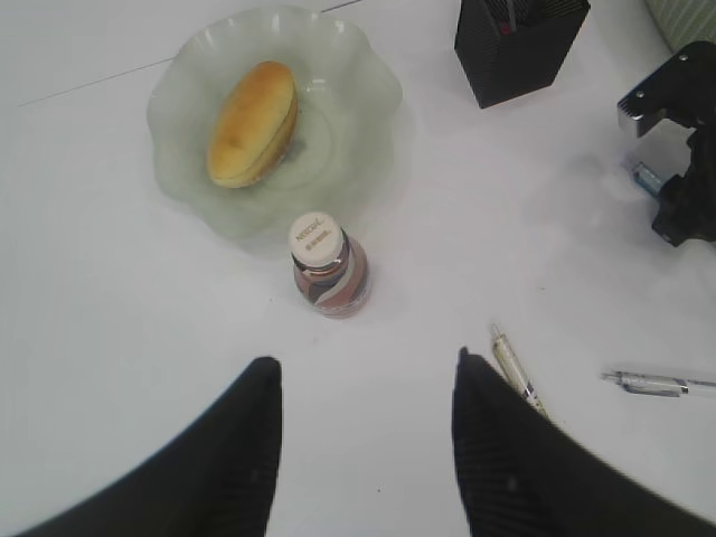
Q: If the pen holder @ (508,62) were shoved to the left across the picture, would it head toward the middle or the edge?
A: the middle
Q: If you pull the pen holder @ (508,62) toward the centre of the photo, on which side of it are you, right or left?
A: left
